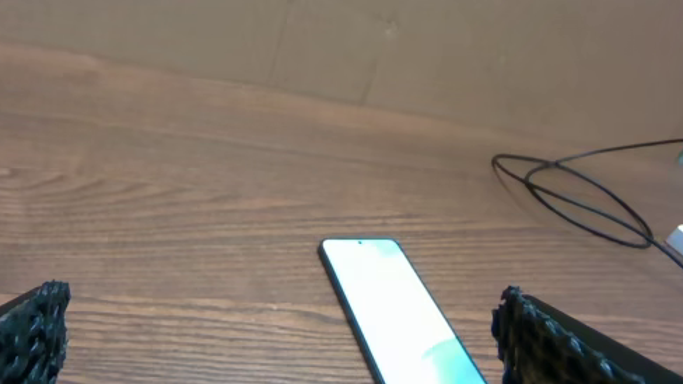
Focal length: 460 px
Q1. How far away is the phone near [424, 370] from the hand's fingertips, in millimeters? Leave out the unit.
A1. 236

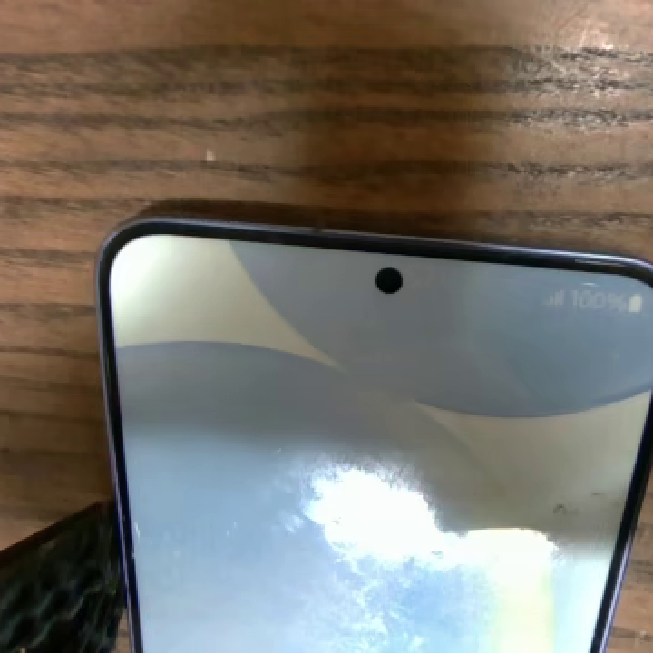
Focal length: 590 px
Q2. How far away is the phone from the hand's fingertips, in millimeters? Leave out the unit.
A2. 27

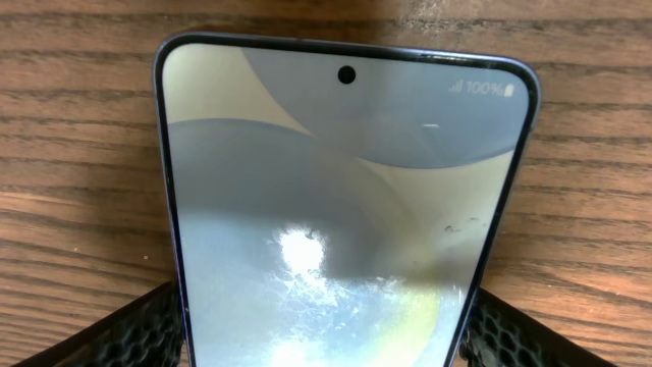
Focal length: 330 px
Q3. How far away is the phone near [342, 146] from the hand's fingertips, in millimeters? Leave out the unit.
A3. 48

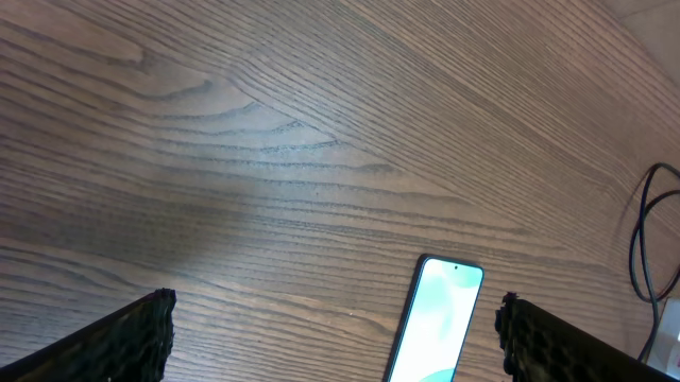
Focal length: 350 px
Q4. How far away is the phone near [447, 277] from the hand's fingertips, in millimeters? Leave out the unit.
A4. 236

